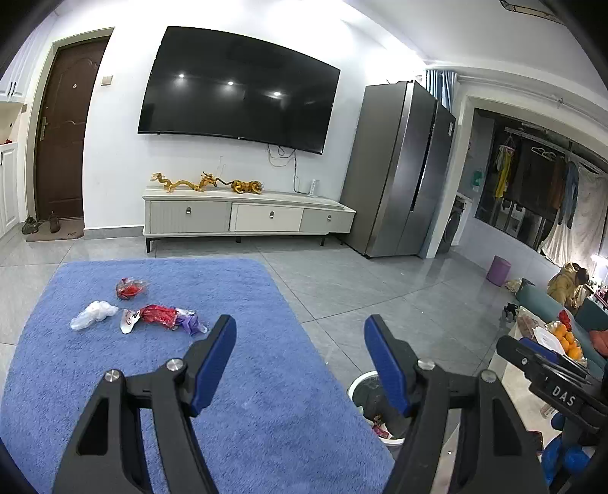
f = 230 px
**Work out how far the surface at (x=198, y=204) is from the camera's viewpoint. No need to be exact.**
1.43 meters

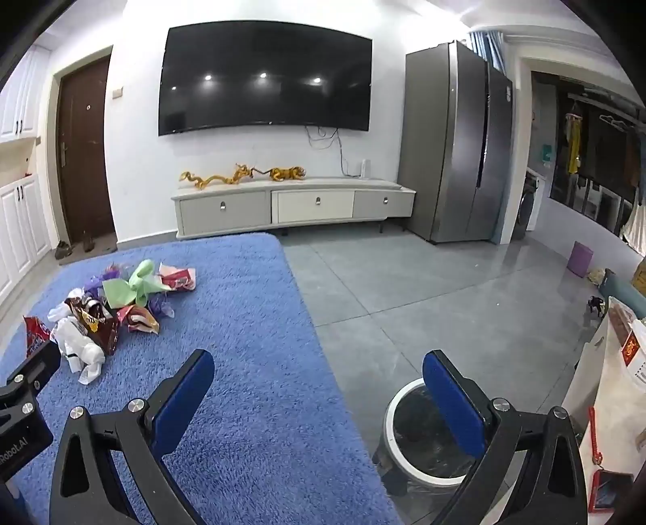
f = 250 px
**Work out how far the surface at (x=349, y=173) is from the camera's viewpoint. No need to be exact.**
1.81 meters

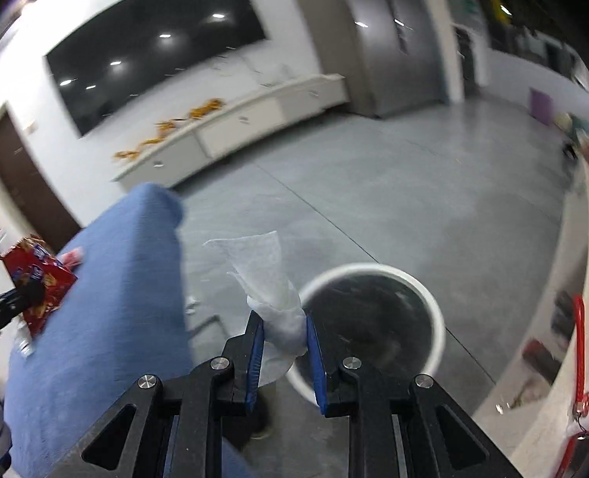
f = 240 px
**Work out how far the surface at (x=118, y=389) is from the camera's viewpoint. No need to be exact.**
0.12 meters

